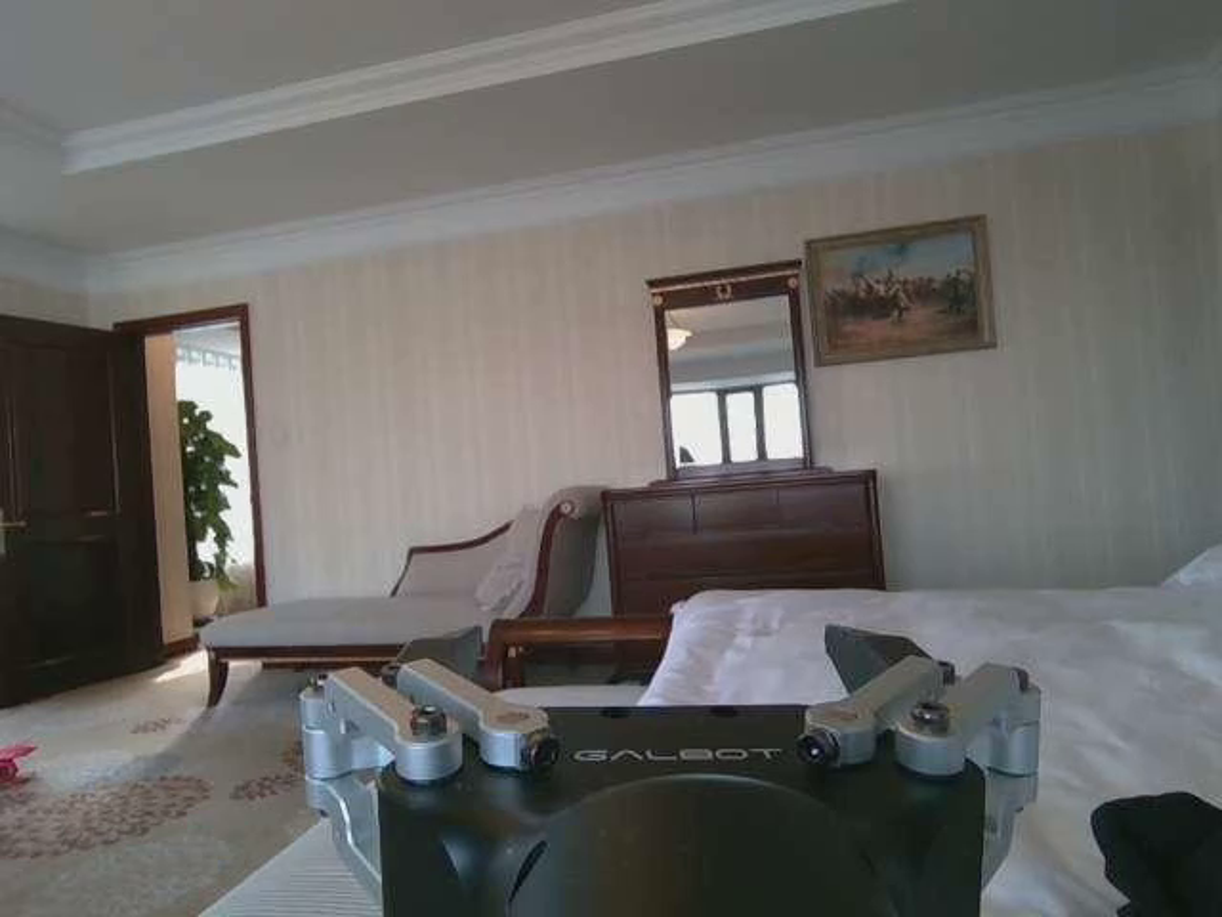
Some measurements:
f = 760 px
(1) Report the depth value at the dark dresser. No need to be exact.
Solution: I'd say 3.1 m.
(2) Before I pick it up, is the framed painting wider than 2 m? True or false?
Solution: False.
(3) What distance is the framed painting from the camera at? No need to be exact.
Solution: 3.4 m.
